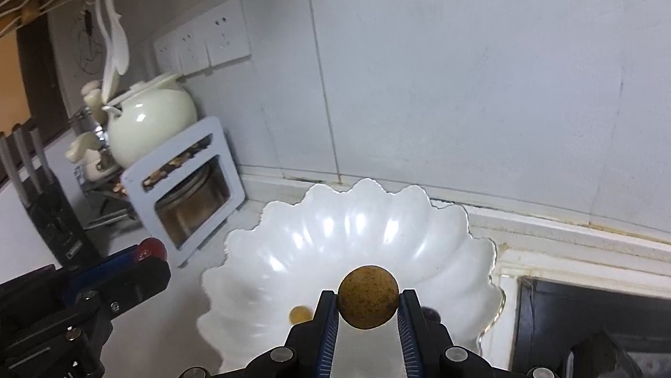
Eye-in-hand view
Judging by the image, how wide do you think the round brownish-yellow fruit is? 25mm
Range to the round brownish-yellow fruit? 113mm
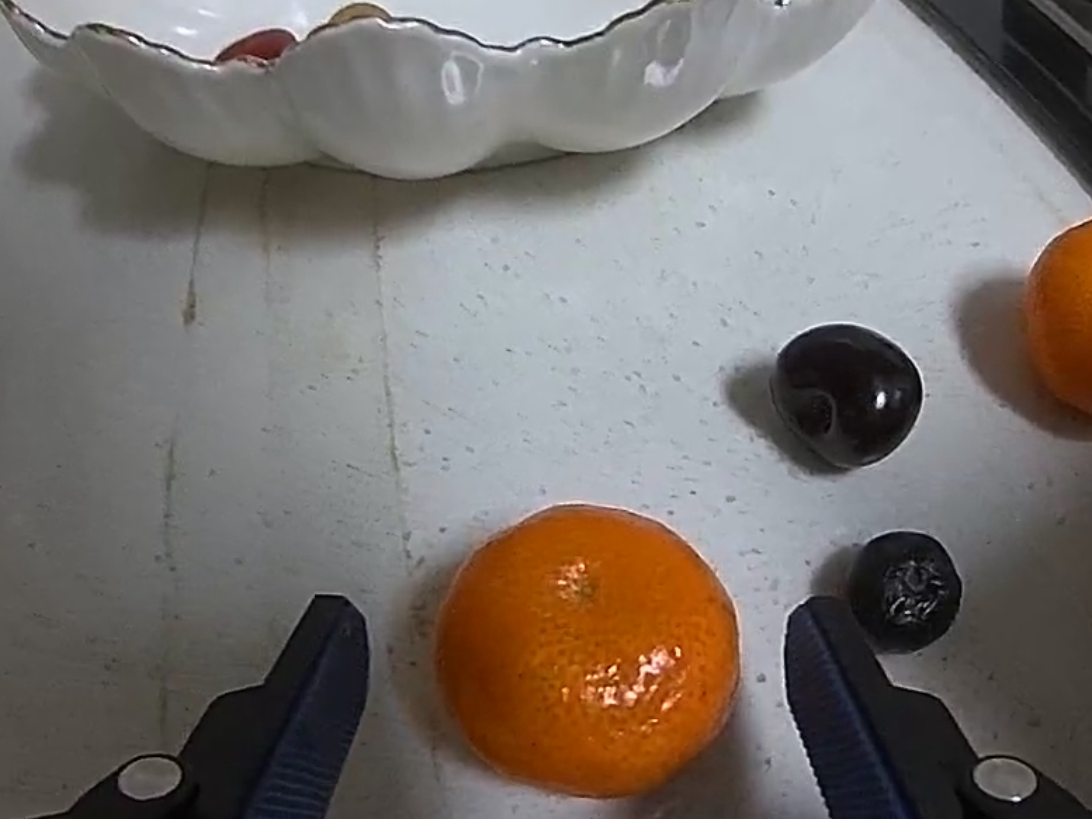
Judging by the image, how wide do you think the dark plum is? 29mm
Range to the small dark berry? 137mm
